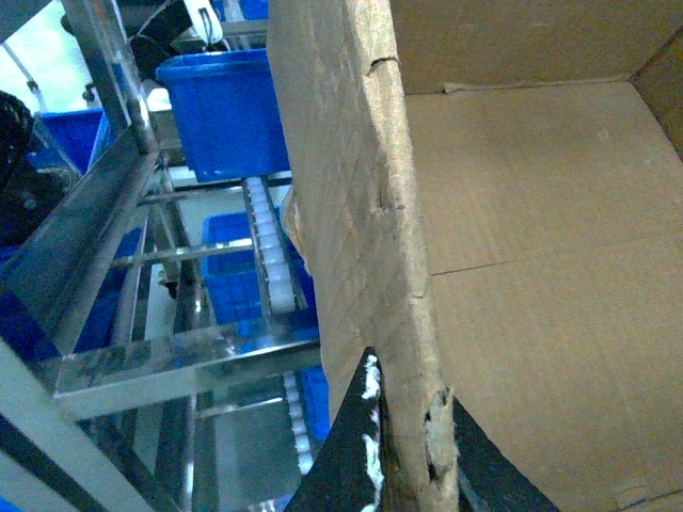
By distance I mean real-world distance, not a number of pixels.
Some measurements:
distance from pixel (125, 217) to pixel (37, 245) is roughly 21.7 cm
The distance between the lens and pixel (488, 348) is 26.0 cm.
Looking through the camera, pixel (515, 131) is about 33.5 cm away.
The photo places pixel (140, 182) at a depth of 72.9 cm.
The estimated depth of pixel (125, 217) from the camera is 64.2 cm.
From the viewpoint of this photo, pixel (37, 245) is 43.2 cm away.
